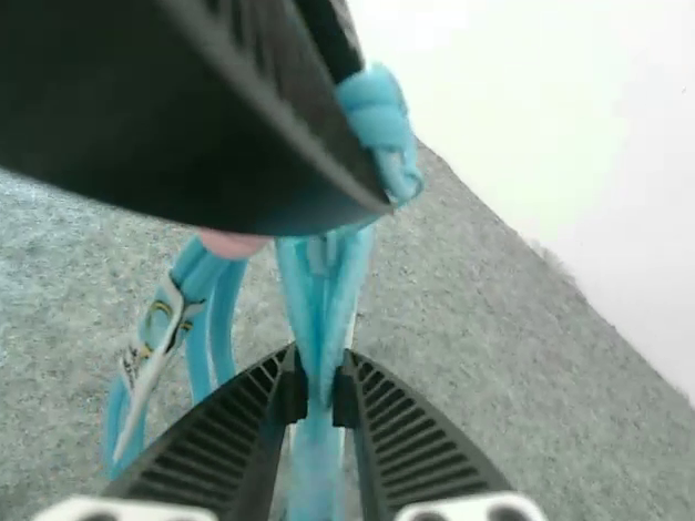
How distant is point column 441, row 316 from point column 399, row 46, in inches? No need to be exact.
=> About 11 inches
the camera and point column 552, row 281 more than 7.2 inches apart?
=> Yes
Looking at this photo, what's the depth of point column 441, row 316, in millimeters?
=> About 358 millimeters
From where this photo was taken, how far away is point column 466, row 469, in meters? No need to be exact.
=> About 0.09 meters
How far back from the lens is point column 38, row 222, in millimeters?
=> About 302 millimeters
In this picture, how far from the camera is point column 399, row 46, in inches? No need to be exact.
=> About 19 inches
